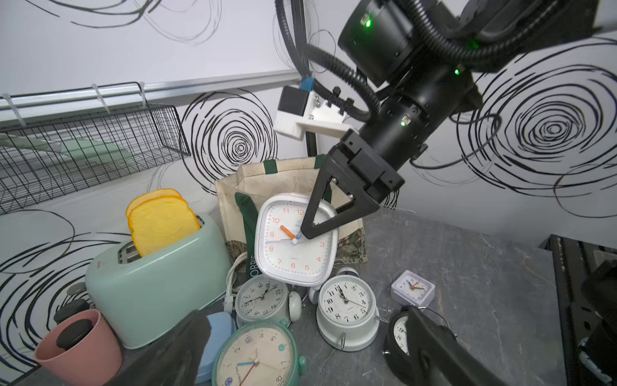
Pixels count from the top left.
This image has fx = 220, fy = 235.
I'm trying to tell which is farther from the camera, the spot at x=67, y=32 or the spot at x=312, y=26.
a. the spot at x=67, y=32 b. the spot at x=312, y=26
b.
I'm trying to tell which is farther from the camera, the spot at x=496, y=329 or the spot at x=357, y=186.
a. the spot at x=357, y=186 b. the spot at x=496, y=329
b.
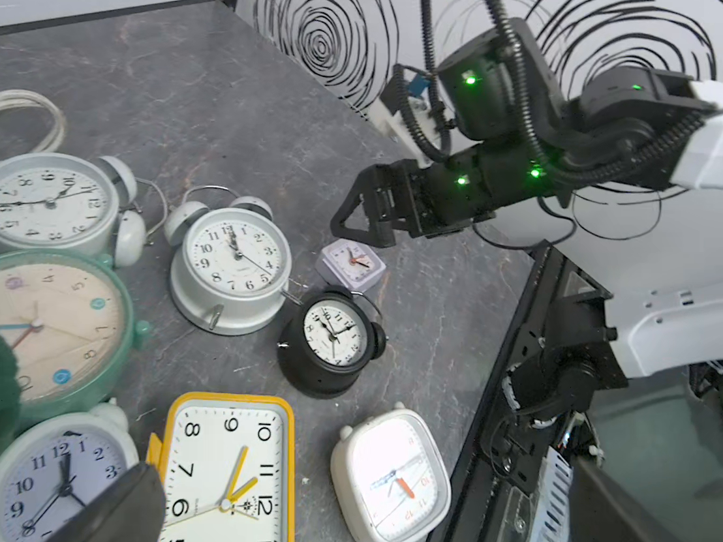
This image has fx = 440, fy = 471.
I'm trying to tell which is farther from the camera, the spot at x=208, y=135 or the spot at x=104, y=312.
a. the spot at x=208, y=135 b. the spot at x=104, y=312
a.
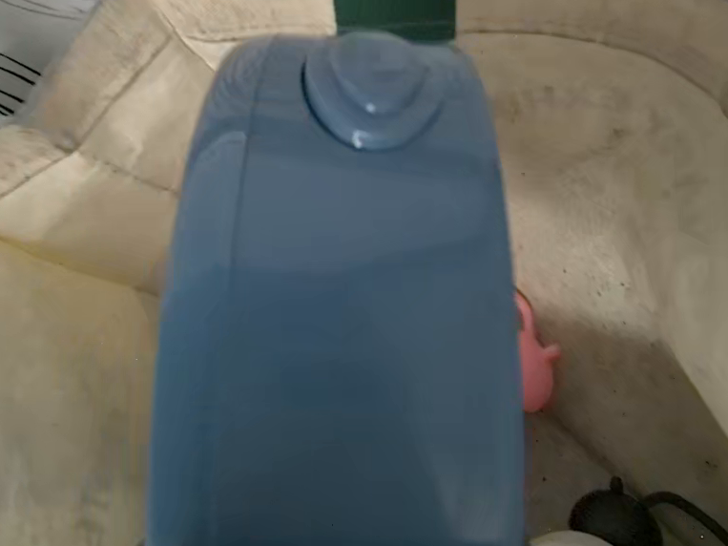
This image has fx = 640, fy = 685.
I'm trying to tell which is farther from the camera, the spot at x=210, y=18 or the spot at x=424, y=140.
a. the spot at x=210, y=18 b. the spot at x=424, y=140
a.
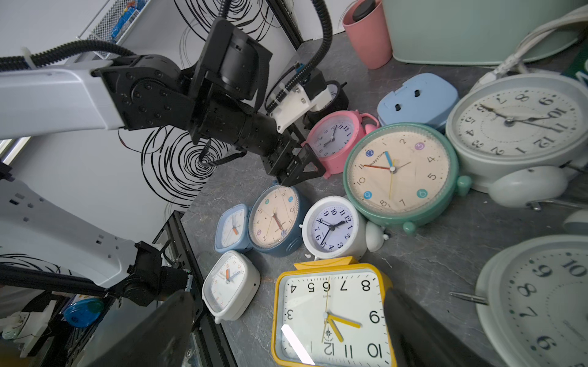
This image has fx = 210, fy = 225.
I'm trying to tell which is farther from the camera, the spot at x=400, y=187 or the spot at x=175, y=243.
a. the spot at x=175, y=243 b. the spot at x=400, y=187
a.
